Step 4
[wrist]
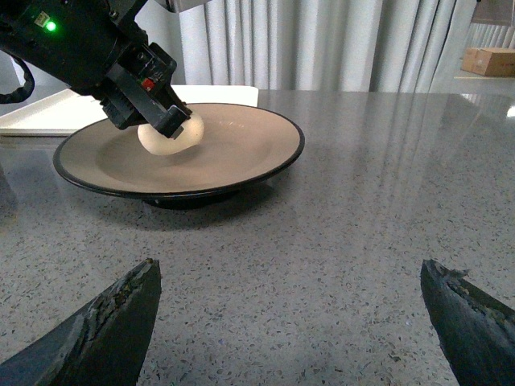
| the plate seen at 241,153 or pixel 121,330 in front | Pixel 121,330. |
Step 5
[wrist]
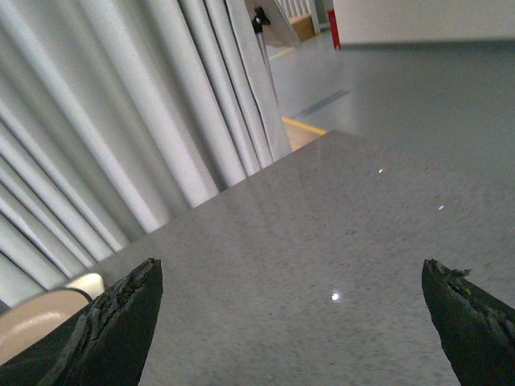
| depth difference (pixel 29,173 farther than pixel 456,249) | 10.8 cm. |
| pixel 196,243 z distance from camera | 51.6 cm. |
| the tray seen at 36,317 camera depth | 46.7 cm. |
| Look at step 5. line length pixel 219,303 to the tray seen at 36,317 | 28.9 cm. |
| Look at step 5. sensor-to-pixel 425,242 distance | 37.1 cm. |
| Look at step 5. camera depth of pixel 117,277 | 50.7 cm. |
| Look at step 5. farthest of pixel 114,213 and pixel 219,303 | Pixel 114,213. |
